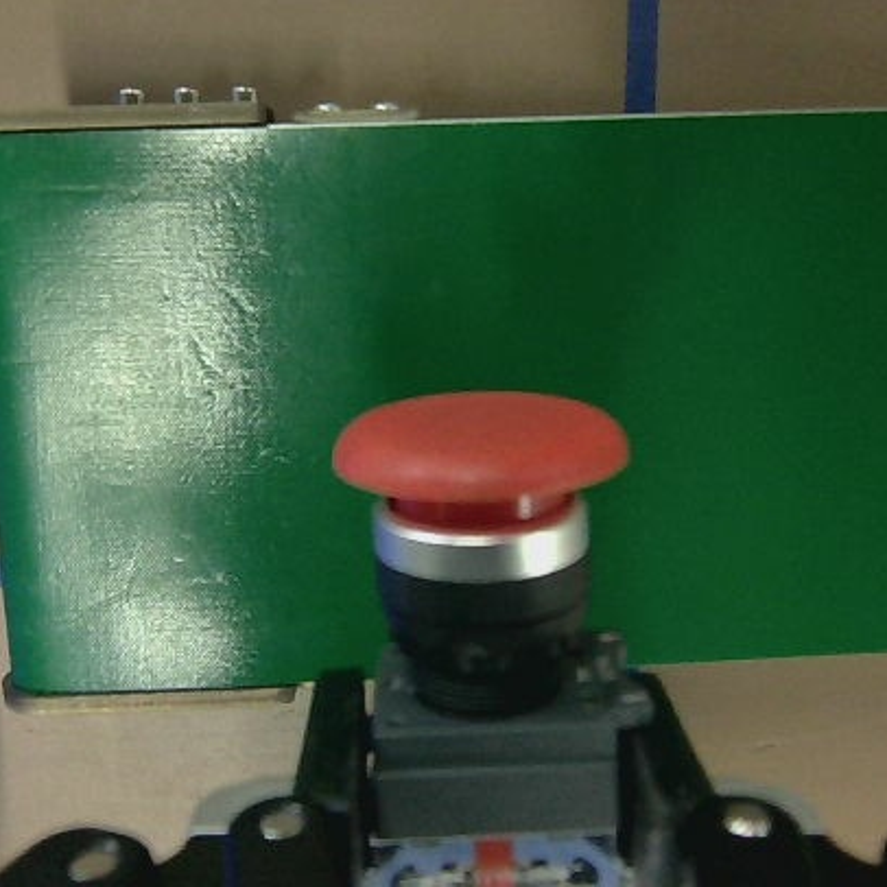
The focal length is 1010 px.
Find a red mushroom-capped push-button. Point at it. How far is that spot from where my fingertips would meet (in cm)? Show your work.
Where the fingertips would meet: at (501, 730), depth ≈ 16.0 cm
Red mushroom-capped push-button: at (457, 459), depth ≈ 14.1 cm
Forward = object depth - fingertip depth = 14.1 - 16.0 = -1.9 cm
Right of the fingertips ≈ -0.8 cm
Down from the fingertips ≈ -4.4 cm
Straight-line distance = √(forward² + right² + down²) = √((-1.9)² + (-0.8)² + (-4.4)²) = 4.9 cm
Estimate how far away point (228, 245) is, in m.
0.260
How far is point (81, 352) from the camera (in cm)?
26.3
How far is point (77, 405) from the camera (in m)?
0.266
